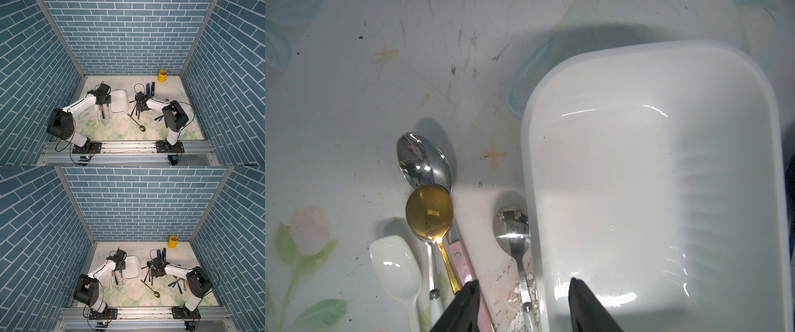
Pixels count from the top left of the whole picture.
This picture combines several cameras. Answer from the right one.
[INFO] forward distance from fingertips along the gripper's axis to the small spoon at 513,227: 2.3 inches
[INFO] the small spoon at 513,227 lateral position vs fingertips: left 0.4 inches
